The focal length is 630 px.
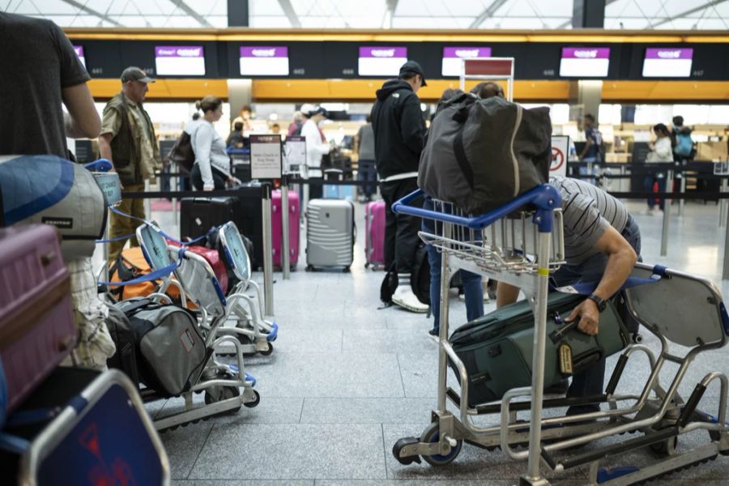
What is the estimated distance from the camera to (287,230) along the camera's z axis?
5738mm

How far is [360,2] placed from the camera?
53.0 feet

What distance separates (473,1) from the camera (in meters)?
16.8

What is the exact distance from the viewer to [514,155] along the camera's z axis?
71.6 inches

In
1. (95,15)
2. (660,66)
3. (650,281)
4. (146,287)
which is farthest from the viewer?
(95,15)

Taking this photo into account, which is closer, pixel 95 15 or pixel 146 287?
pixel 146 287

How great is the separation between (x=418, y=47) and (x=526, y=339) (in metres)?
10.5

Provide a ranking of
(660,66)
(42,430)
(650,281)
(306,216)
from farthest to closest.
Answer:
(660,66) > (306,216) > (650,281) > (42,430)

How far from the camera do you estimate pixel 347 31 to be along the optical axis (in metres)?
11.8

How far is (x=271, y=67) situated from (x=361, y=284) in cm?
755

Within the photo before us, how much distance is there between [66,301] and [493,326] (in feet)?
5.01

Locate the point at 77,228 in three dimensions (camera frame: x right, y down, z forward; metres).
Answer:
(-0.76, -0.04, 1.68)

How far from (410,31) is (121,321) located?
10.5m

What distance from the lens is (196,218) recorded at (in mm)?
5652

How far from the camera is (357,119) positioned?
2002 cm

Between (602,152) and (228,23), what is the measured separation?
7.38 meters

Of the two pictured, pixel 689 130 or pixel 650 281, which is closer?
pixel 650 281

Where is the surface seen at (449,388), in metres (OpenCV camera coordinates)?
(0.33, 0.57, 2.47)

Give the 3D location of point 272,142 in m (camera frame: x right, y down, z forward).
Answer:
(-0.73, -0.79, 5.02)

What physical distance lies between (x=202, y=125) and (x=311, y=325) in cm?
243

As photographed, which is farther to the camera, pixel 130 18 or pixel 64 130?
pixel 130 18

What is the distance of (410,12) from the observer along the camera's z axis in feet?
55.3

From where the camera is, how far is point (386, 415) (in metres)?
2.87
